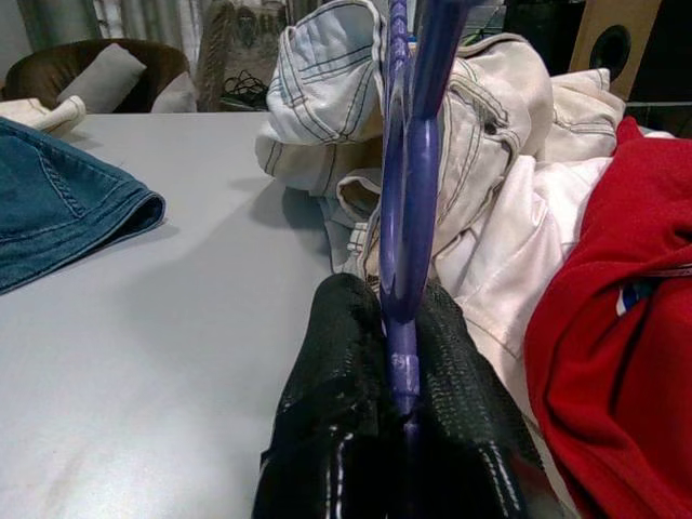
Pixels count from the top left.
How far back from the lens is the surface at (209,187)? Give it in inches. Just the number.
16.6
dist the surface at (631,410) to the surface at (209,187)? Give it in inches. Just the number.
14.7
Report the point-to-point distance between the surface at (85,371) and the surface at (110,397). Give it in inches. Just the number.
1.0
